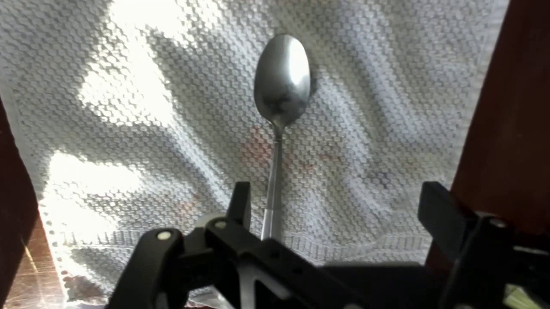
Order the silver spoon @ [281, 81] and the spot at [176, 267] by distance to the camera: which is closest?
spot at [176, 267]
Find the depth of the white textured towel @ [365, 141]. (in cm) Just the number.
20.9
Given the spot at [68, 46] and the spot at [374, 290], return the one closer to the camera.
spot at [374, 290]
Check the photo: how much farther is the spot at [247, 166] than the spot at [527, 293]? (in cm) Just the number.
9.8
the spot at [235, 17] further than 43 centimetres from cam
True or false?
False.
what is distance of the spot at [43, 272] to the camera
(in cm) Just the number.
24.6
